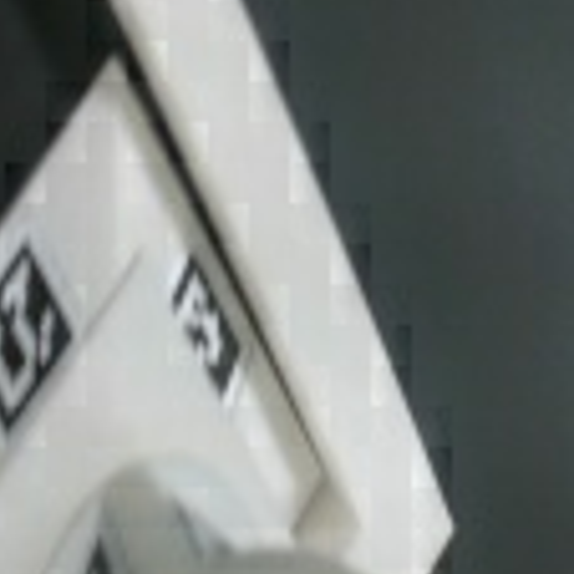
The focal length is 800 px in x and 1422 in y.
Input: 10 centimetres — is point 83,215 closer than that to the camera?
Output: no
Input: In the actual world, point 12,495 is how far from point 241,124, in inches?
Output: In the real scene, point 12,495 and point 241,124 are separated by 2.9 inches, point to point.
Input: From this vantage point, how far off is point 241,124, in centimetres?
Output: The range from the camera to point 241,124 is 19.1 centimetres.
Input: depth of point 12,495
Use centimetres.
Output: From where the picture was taken, point 12,495 is about 14.5 centimetres away.
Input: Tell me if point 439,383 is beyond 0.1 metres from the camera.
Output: yes
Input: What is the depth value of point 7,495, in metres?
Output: Along the camera's viewing axis, point 7,495 is 0.145 metres out.
